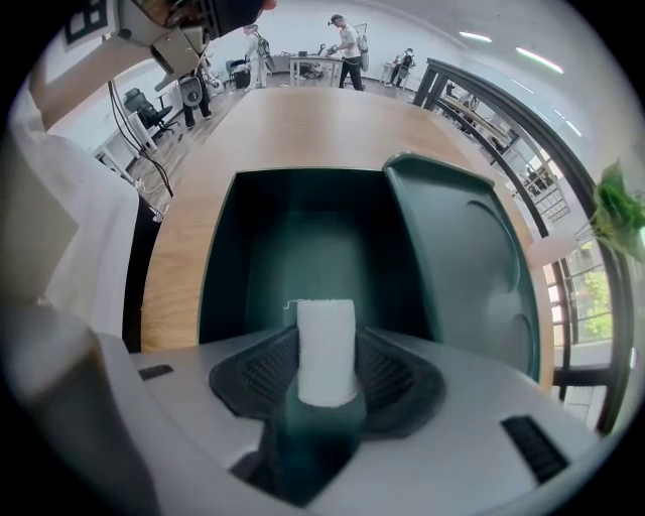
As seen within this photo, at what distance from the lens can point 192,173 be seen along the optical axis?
7.03 inches

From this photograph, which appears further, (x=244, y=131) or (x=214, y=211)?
(x=244, y=131)

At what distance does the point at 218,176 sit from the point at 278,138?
12.0cm

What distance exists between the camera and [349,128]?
246mm

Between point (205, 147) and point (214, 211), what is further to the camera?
point (205, 147)

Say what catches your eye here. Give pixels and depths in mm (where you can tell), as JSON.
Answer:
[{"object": "open dark green plastic box", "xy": [242, 265]}, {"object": "small white cylindrical roll", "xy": [328, 339]}, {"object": "light wooden table", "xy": [293, 132], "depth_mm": 227}]

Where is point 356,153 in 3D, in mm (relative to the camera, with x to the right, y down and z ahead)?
(48, -158, 214)

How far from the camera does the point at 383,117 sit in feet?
0.96

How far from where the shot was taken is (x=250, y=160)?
0.630 ft

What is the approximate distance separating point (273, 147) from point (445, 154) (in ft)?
1.21

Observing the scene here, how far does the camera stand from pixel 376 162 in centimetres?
20.9

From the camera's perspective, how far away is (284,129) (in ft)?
0.75

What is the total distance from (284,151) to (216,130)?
204 millimetres

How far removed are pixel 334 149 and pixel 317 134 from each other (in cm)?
5.5

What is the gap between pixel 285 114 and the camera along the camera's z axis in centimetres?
25.7

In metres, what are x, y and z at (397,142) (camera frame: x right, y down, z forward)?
(0.141, -0.218, 0.245)

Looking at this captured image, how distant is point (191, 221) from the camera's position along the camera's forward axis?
0.490ft
